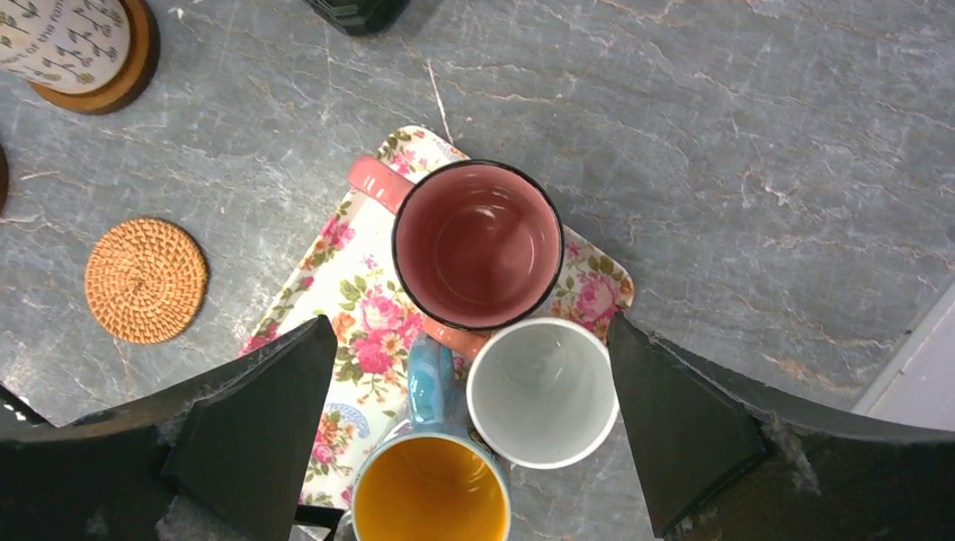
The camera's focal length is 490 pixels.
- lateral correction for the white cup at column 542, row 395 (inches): right 1.9
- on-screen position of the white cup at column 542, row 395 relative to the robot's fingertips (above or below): below
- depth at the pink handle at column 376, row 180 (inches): 10.1
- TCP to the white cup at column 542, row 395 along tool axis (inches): 2.7
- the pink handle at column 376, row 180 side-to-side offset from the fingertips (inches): left 2.0
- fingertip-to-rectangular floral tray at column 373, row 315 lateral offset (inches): left 3.0
